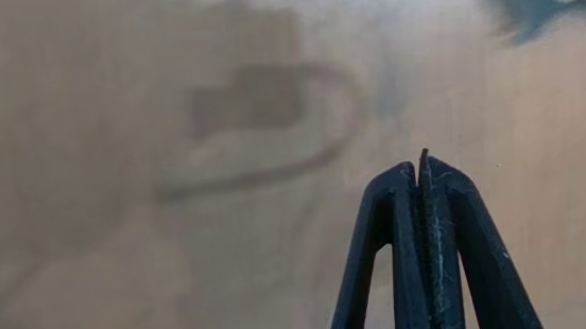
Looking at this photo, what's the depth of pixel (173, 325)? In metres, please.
0.398 m
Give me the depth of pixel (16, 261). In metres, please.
0.384 m
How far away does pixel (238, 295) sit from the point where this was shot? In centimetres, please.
39.2 cm
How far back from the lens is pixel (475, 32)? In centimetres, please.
34.2 cm
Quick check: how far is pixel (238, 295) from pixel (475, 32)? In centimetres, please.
19.6 cm
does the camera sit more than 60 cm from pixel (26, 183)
nope
